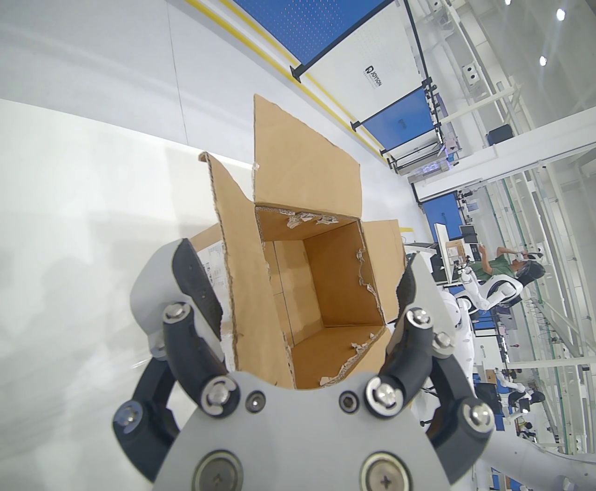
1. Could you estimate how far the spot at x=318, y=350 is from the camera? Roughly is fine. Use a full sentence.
As far as I can tell, the spot at x=318, y=350 is 0.4 metres from the camera.
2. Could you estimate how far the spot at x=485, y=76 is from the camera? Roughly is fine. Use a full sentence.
As far as I can tell, the spot at x=485, y=76 is 4.4 metres from the camera.
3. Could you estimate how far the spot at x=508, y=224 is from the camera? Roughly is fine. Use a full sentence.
As far as I can tell, the spot at x=508, y=224 is 4.8 metres from the camera.
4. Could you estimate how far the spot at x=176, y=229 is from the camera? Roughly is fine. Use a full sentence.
As far as I can tell, the spot at x=176, y=229 is 0.3 metres from the camera.
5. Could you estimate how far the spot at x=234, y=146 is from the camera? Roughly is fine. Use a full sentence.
As far as I can tell, the spot at x=234, y=146 is 1.3 metres from the camera.
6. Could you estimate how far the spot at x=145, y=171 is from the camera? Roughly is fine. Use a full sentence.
As far as I can tell, the spot at x=145, y=171 is 0.3 metres from the camera.
